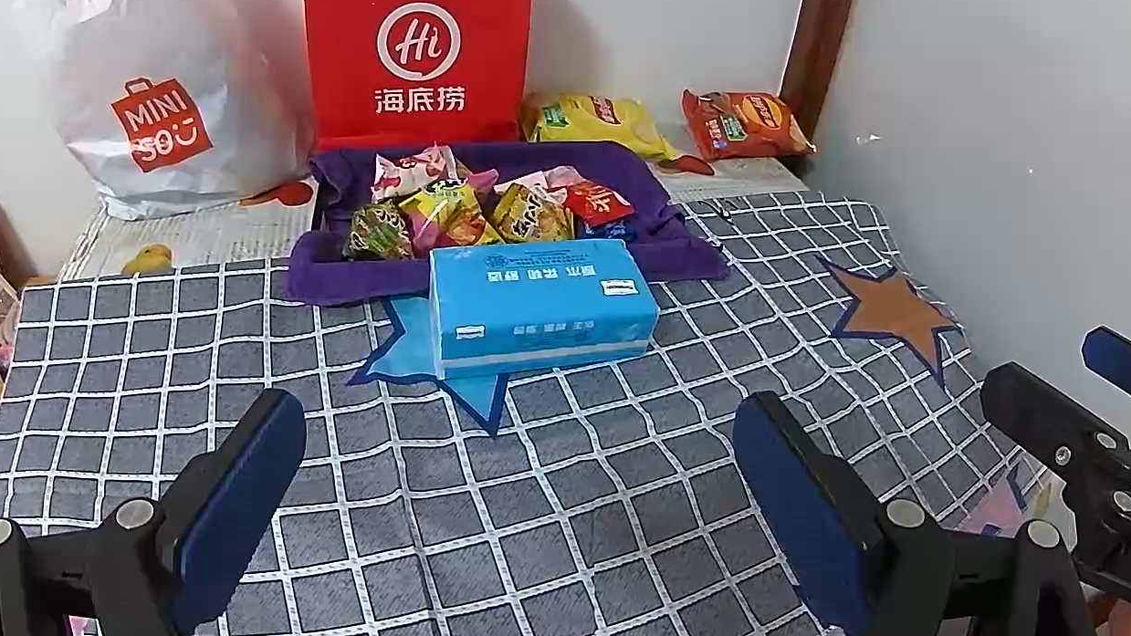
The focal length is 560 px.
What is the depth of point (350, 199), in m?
0.553
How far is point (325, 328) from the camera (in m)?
0.417
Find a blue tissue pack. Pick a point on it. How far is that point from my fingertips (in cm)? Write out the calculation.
Where the fingertips would meet: at (518, 387), depth ~ 13.1 cm
Blue tissue pack: at (547, 305), depth ~ 37.9 cm
Ahead = object depth - fingertip depth = 37.9 - 13.1 = 24.8 cm
Right of the fingertips ~ 1.9 cm
Down from the fingertips ~ 0.9 cm
Total distance = sqrt(ahead**2 + right**2 + down**2) = sqrt(24.8**2 + 1.9**2 + 0.9**2) = 24.9 cm
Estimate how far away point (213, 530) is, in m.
0.067
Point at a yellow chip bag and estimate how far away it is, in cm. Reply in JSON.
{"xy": [572, 115], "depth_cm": 66.6}
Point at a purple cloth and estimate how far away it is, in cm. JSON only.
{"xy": [668, 251], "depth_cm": 48.0}
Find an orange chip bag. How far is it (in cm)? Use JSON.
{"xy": [729, 123], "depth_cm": 72.0}
